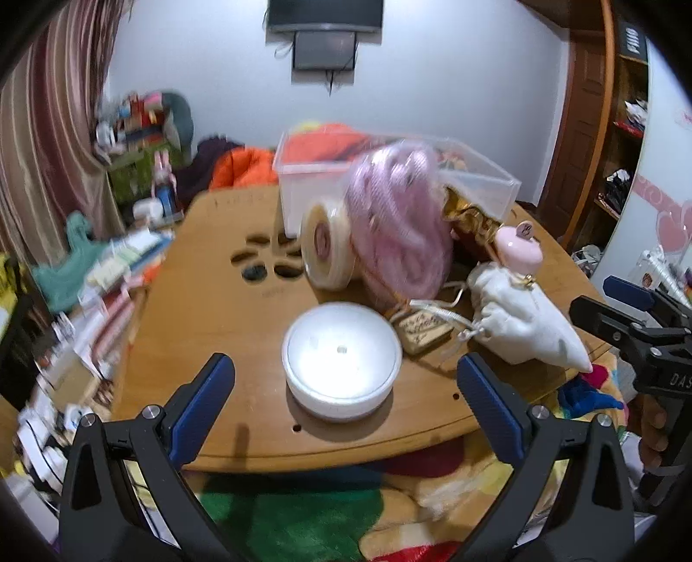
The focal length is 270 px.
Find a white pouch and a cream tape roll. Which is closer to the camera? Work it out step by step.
White pouch: at (517, 323), depth ≈ 13.1 cm
Cream tape roll: at (325, 231), depth ≈ 17.9 cm
Compare the depths: 13.1 < 17.9
Closer: white pouch
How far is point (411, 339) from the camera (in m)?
0.161
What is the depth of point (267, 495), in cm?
12.1
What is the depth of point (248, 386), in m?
0.142
